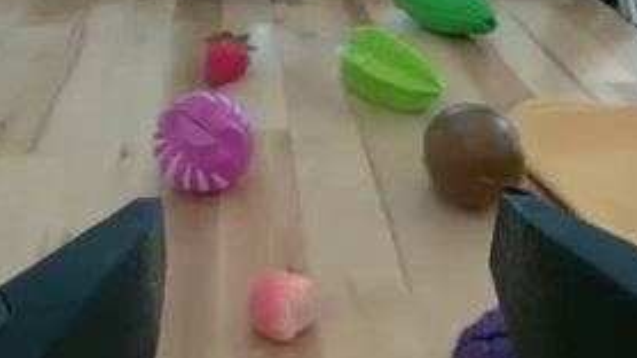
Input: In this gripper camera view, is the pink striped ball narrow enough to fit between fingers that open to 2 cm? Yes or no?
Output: no
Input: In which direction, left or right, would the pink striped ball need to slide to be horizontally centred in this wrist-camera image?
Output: right
